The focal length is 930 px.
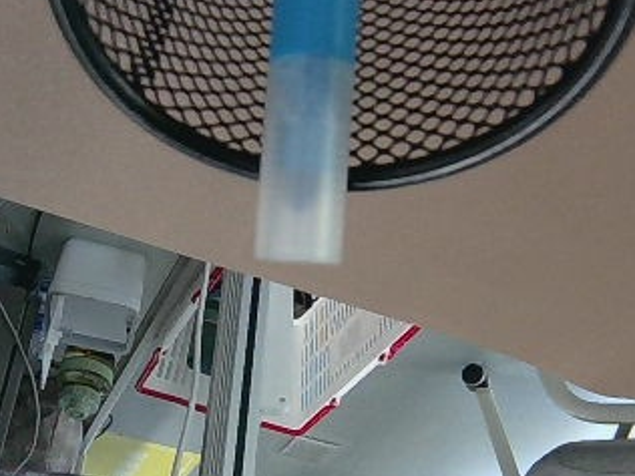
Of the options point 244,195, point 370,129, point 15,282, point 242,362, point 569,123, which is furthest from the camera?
point 15,282

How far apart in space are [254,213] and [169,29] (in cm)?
15.7

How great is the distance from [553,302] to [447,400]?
1.877m

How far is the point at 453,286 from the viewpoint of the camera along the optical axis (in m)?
0.364

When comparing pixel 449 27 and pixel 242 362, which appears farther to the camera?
pixel 242 362

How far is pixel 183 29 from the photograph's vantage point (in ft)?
0.604

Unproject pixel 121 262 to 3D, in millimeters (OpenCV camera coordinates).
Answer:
(-327, 40, 1529)

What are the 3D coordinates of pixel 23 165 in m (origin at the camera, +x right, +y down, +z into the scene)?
(-0.103, -0.025, 0.319)

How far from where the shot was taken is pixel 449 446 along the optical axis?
2.385 metres

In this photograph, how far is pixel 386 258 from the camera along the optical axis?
353 millimetres

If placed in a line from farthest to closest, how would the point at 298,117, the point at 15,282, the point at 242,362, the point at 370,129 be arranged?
the point at 15,282
the point at 242,362
the point at 370,129
the point at 298,117

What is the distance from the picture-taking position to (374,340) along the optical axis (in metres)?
1.574

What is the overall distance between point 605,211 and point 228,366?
0.814 meters

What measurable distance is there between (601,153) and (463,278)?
3.02 inches

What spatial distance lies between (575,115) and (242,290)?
34.59 inches

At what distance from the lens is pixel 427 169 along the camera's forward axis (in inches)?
7.23

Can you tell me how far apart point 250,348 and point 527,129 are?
94.6 cm

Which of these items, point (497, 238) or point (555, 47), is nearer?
point (555, 47)

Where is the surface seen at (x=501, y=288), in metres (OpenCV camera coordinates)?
(0.071, 0.020, 0.364)

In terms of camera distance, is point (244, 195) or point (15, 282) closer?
point (244, 195)

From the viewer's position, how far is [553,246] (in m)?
0.344

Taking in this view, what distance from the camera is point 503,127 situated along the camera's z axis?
0.577ft

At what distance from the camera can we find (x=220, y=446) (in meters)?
1.012
